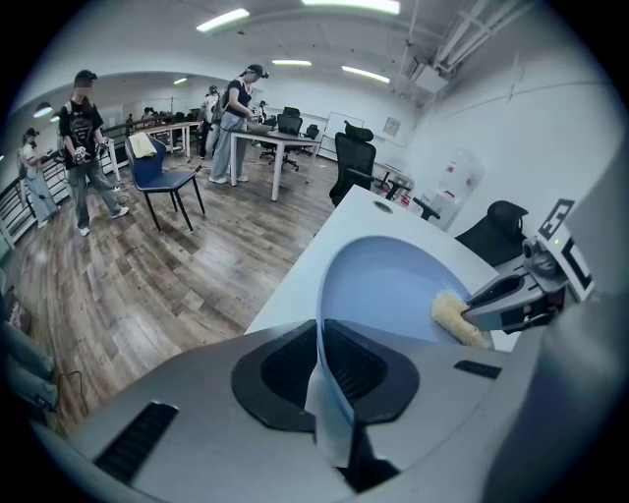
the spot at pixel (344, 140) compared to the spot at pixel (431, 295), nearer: The spot at pixel (431, 295)
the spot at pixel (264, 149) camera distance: 385.8cm
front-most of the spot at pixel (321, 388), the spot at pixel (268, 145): The spot at pixel (321, 388)
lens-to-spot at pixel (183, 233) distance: 103.7cm
